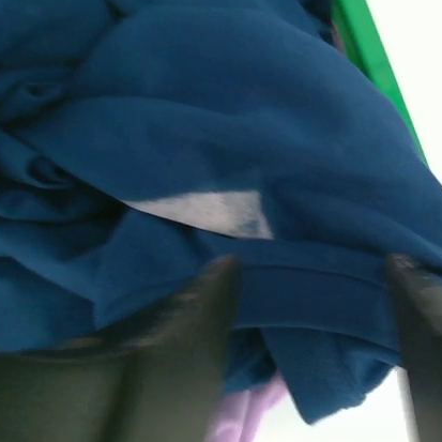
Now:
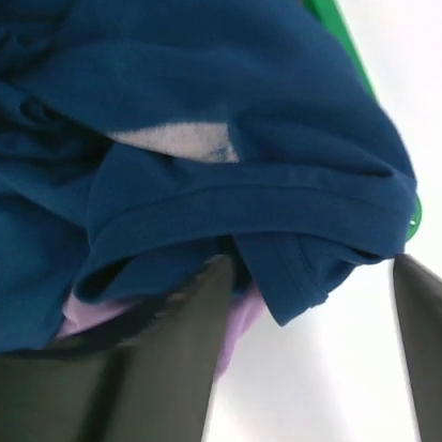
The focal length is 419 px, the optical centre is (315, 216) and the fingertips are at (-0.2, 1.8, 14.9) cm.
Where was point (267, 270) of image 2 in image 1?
[297, 367]
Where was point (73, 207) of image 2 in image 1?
[79, 279]
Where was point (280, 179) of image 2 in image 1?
[318, 260]
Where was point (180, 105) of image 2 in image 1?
[207, 173]
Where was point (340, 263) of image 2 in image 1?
[377, 363]
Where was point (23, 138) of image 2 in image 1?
[27, 197]
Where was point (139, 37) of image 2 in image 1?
[164, 95]
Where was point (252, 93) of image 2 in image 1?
[290, 162]
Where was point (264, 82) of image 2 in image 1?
[306, 151]
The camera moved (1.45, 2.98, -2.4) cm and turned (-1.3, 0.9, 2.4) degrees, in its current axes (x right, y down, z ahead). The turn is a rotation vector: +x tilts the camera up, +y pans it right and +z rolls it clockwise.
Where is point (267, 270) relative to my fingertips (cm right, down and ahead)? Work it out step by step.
In image 1: (297, 367)
Lens distortion: small
Corrected for the turn = (297, 367) rotated by (1.3, -0.9, -2.4) degrees = (297, 357)
Disparity in y = 357 - 270 = 87 px
Pixels from centre = 357 - 216 = 141 px
Depth = (focal length * move down - pixels from centre * move ahead) / disparity = (419 * 2.98 - 141 * (-2.4)) / 87 = (1248.62 - (-338.4)) / 87 = 1587.02 / 87 = 18.2 cm
Right of the camera = (x - centre x) * depth / focal length = (267 - 315) * 18.2 / 419 = -2.1 cm
Down from the camera = (y - centre y) * depth / focal length = (270 - 216) * 18.2 / 419 = 2.3 cm
Offset = (right, down, depth) - fingertips = (-2.1, 2.3, 18.2) - (-0.2, 1.8, 14.9) = (-1.9, 0.5, 3.3) cm
Is that point where the fingertips would close? no
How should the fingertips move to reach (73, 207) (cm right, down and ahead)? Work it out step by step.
In image 1: (79, 279)
Lens distortion: small
Corrected for the turn = (79, 279) rotated by (1.3, -0.9, -2.4) degrees = (74, 280)
Disparity in y = 280 - 207 = 73 px
Pixels from centre = 280 - 216 = 64 px
Depth = (focal length * move down - pixels from centre * move ahead) / disparity = (419 * 2.98 - 64 * (-2.4)) / 73 = (1248.62 - (-153.6)) / 73 = 1402.22 / 73 = 19.2 cm
Right of the camera = (x - centre x) * depth / focal length = (73 - 315) * 19.2 / 419 = -11.1 cm
Down from the camera = (y - centre y) * depth / focal length = (207 - 216) * 19.2 / 419 = -0.4 cm
Offset = (right, down, depth) - fingertips = (-11.1, -0.4, 19.2) - (-0.2, 1.8, 14.9) = (-10.9, -2.2, 4.3) cm
Is that point where the fingertips would close? no
